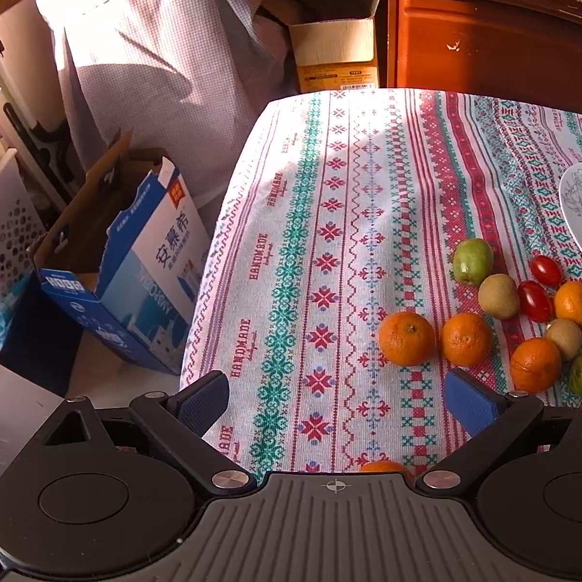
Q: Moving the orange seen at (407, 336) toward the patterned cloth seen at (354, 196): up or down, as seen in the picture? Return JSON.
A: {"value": "up"}
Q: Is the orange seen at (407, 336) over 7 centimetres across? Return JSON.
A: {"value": false}
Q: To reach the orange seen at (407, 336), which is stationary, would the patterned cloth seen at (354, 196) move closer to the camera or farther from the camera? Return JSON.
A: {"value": "closer"}
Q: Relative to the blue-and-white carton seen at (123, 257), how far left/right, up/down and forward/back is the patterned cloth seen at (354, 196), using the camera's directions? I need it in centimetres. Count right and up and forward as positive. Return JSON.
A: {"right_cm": 27.5, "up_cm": 3.7, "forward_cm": -9.6}
